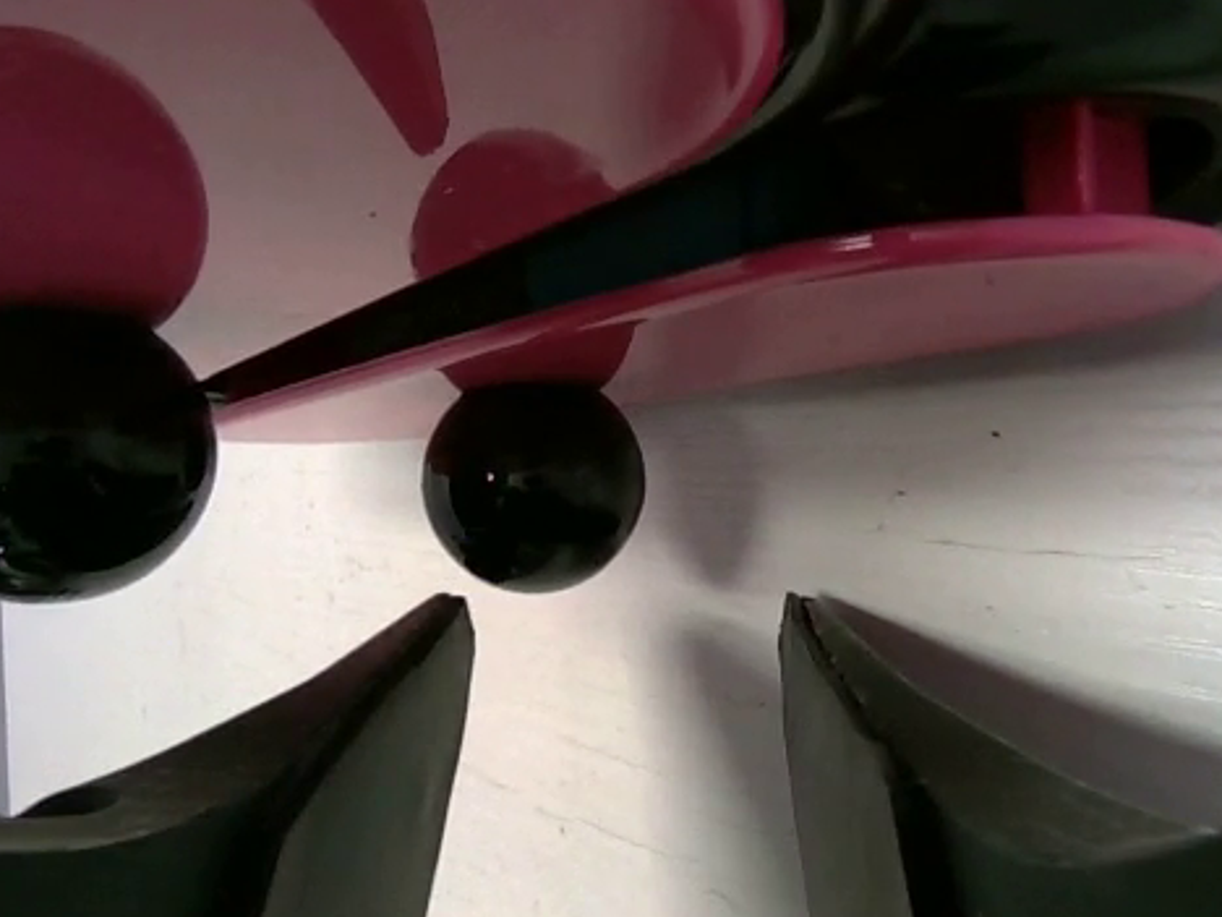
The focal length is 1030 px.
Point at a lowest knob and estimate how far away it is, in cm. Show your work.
Location: (533, 484)
Opposite edges: (424, 487), (643, 487)
Span in the image = 643 - 424 = 219 px
Actual span ≈ 3.0 cm
Distance from the camera = focal length * actual span / span in the image = 1030 * 3.0 / 219 = 14.1 cm
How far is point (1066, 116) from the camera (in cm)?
6.9
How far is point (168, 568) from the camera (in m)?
0.38
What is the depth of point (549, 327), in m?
0.10
